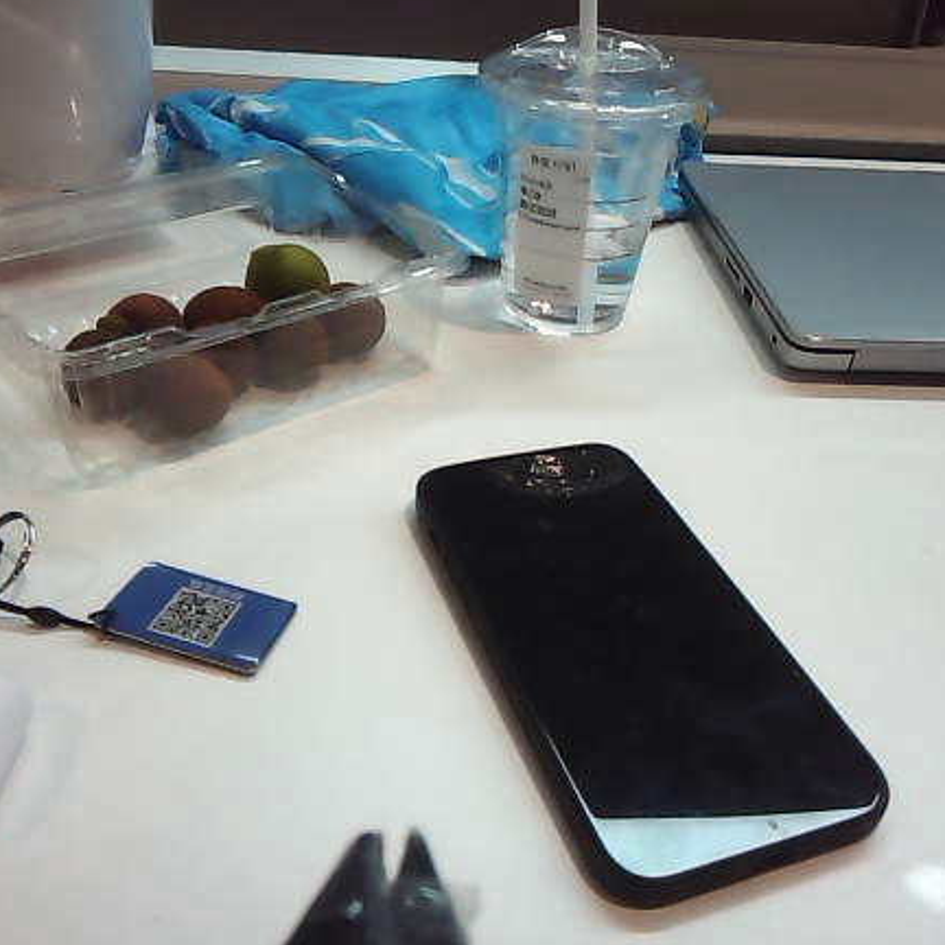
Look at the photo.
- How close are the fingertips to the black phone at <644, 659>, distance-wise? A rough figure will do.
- 192 mm
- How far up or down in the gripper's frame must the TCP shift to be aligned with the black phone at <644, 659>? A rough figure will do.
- 101 mm down
